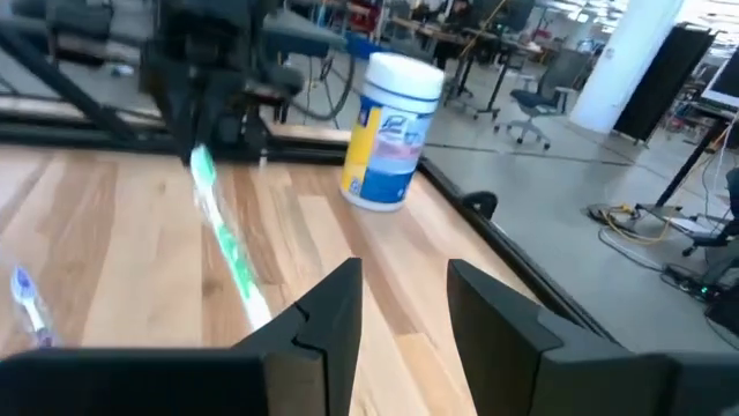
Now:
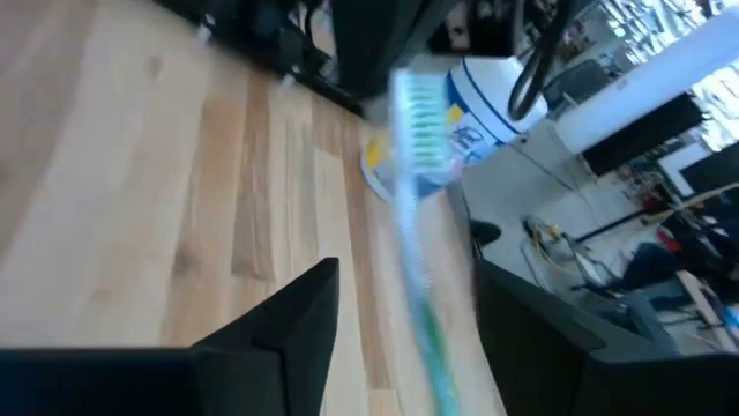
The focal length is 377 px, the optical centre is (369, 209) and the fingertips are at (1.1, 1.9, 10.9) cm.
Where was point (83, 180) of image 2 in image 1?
[129, 259]
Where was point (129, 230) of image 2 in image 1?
[166, 278]
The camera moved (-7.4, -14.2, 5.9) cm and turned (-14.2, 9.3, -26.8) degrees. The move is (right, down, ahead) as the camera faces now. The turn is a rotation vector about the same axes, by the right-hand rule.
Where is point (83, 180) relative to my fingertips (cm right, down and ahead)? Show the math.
Same point in image 1: (129, 259)
Lens distortion: small
Corrected for the turn = (129, 259) rotated by (14.2, -9.3, 26.8) degrees = (50, 19)
Parallax in y = 19 − 180 = -161 px
Pixels from centre = 19 − 209 = -190 px
Depth = (focal length × move down − pixels from centre × move ahead) ÷ parallax = (377 × (-14.2) − (-190) × 5.9) ÷ (-161) = (-5353.4 − (-1121)) ÷ (-161) = -4232.4 ÷ (-161) = 26.3 cm
Right of the camera ≈ -20.2 cm
Down from the camera ≈ -2.0 cm
Offset = (right, down, depth) − fingertips = (-20.2, -2.0, 26.3) − (1.1, 1.9, 10.9) = (-21.3, -3.9, 15.4) cm
Between the fingers? no
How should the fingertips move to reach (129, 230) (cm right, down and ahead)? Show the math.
Same point in image 1: (166, 278)
Lens distortion: small
Corrected for the turn = (166, 278) rotated by (14.2, -9.3, 26.8) degrees = (88, 62)
Parallax in y = 62 − 230 = -168 px
Pixels from centre = 62 − 209 = -147 px
Depth = (focal length × move down − pixels from centre × move ahead) ÷ parallax = (377 × (-14.2) − (-147) × 5.9) ÷ (-168) = (-5353.4 − (-867.3)) ÷ (-168) = -4486.1 ÷ (-168) = 26.7 cm
Right of the camera = (x − centre x) × depth ÷ focal length = (129 − 369) × 26.7 ÷ 377 = -17.0 cm
Down from the camera = (y − centre y) × depth ÷ focal length = (230 − 209) × 26.7 ÷ 377 = 1.5 cm
Offset = (right, down, depth) − fingertips = (-17.0, 1.5, 26.7) − (1.1, 1.9, 10.9) = (-18.1, -0.4, 15.8) cm
Between the fingers? no
